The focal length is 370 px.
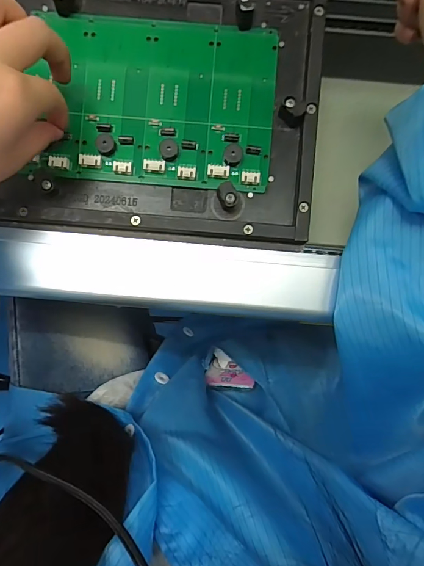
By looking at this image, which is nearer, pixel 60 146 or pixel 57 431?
pixel 60 146

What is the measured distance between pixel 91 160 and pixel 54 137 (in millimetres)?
28

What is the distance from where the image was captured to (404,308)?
0.748 feet

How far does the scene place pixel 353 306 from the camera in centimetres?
24.9

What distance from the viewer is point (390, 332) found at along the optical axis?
0.234 m

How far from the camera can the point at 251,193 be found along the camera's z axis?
0.906 feet

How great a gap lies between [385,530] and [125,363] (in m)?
0.333

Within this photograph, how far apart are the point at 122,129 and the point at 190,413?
269 mm

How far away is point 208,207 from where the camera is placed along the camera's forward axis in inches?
10.87

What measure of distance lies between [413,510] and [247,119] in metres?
0.273

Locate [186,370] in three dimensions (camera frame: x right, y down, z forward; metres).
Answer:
(-0.034, 0.114, 0.480)

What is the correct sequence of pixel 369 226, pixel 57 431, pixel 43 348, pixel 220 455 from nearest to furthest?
pixel 369 226 < pixel 220 455 < pixel 57 431 < pixel 43 348

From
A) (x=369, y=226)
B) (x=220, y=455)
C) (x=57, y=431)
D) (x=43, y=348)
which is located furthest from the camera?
(x=43, y=348)

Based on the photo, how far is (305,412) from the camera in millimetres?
519

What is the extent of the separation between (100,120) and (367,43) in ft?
1.064

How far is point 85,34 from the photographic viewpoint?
0.280m

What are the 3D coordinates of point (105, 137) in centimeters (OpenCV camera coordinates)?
(-7.6, -10.3, 26.8)

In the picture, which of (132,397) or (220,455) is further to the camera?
(132,397)

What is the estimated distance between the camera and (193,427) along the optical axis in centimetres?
35.8

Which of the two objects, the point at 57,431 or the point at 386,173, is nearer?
the point at 386,173

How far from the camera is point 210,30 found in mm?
287

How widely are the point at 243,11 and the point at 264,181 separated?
4.60 inches

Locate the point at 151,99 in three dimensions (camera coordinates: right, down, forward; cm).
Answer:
(-4.5, -13.3, 27.9)
